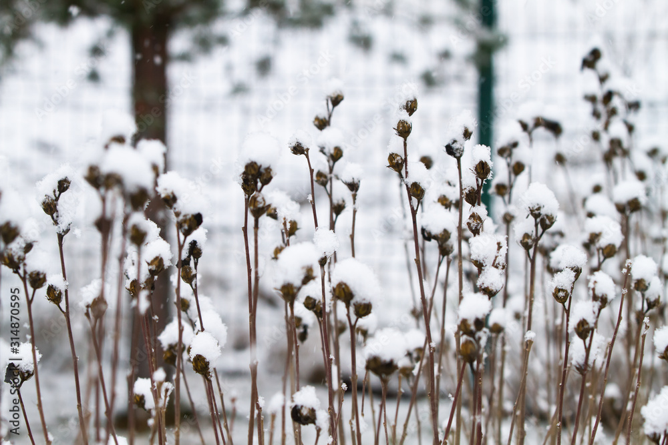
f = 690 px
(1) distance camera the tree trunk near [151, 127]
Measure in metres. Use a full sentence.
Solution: The tree trunk near [151, 127] has a depth from the camera of 3.23 m.
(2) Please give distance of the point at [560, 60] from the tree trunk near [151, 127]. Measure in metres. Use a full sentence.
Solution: The actual distance between the point at [560, 60] and the tree trunk near [151, 127] is close to 2.19 m.
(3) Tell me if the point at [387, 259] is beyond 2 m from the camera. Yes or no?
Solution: yes
